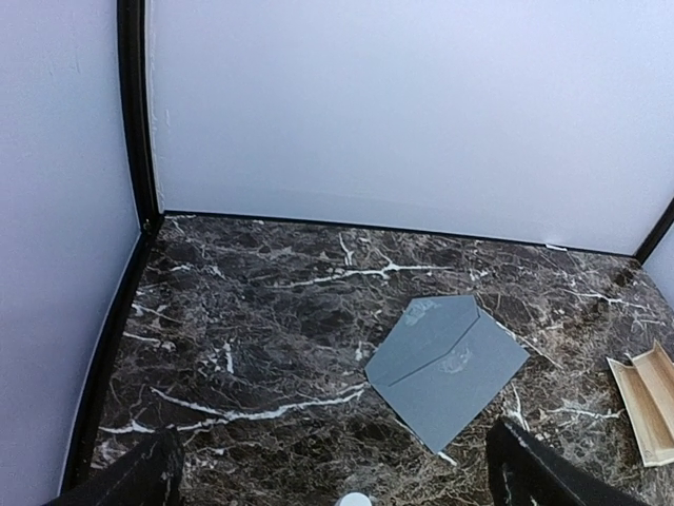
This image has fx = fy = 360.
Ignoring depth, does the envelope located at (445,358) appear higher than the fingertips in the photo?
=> yes
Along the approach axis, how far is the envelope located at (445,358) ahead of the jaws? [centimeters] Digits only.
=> 26.7
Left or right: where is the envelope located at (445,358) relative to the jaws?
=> right
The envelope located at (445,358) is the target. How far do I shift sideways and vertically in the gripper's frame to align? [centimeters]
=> 14.0 to the right and 19.8 down
